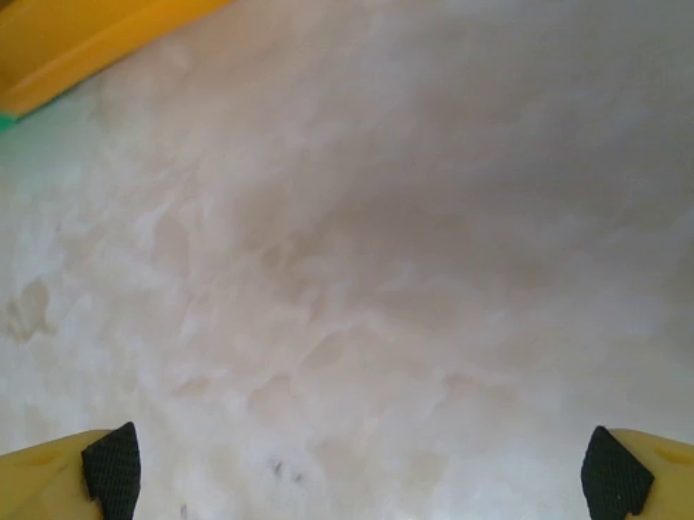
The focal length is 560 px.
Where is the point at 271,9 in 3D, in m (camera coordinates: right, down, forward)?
(-0.024, -0.080, 0.175)

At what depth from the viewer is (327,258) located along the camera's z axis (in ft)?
0.539

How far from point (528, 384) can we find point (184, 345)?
0.403 ft

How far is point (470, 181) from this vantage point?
0.139 meters

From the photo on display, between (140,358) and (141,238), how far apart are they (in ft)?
0.152

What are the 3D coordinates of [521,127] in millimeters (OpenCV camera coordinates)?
(42, -32, 132)

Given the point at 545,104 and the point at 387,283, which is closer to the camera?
the point at 545,104

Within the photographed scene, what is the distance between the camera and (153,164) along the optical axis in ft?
0.685

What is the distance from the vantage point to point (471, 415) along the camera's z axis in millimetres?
140

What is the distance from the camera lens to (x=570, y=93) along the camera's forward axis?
125mm

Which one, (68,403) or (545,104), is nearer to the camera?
(545,104)

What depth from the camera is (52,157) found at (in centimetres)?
24.9

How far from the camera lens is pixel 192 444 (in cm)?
20.0

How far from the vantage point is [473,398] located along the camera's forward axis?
140mm

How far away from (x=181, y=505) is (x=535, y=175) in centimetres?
16.8

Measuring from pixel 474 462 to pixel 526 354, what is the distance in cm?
3.2

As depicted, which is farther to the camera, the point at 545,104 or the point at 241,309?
the point at 241,309

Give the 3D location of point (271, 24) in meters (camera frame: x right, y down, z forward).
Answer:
(-0.024, -0.075, 0.175)

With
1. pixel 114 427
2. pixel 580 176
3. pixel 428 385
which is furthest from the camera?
pixel 114 427

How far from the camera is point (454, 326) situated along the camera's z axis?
0.468ft

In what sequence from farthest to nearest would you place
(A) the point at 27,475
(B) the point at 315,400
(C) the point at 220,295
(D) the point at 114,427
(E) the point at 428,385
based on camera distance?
(D) the point at 114,427, (C) the point at 220,295, (B) the point at 315,400, (E) the point at 428,385, (A) the point at 27,475

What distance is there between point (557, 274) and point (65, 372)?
21.4 cm

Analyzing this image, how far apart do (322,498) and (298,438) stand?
0.061ft
